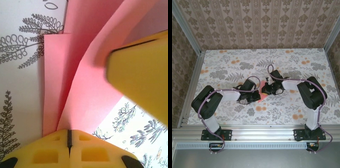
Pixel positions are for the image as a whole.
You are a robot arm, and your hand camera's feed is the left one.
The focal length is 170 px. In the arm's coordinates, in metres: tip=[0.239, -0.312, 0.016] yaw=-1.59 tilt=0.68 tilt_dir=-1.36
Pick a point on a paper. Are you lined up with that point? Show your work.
Paper: pixel (99, 29)
Going straight down, the gripper lands at: (66, 135)
Error right in the picture ≈ 0.021 m
Error up in the picture ≈ 0.058 m
Picture right, in the arm's axes = (cos(yaw), sin(yaw)) = (cos(-1.59), sin(-1.59)) = (-0.019, -1.000)
Picture up, in the arm's axes = (-sin(yaw), cos(yaw)) = (1.000, -0.019)
Move = error right × picture right + error up × picture up = 0.021 × (-0.019, -1.000) + 0.058 × (1.000, -0.019) = (0.058, -0.022) m
Goal = tip + move = (0.239, -0.312) + (0.058, -0.022) = (0.297, -0.334) m
Distance to move = √(0.058² + (-0.022)²) = 0.062 m
Lined up (within 0.02 m)? 0.062 ≥ 0.02, so no
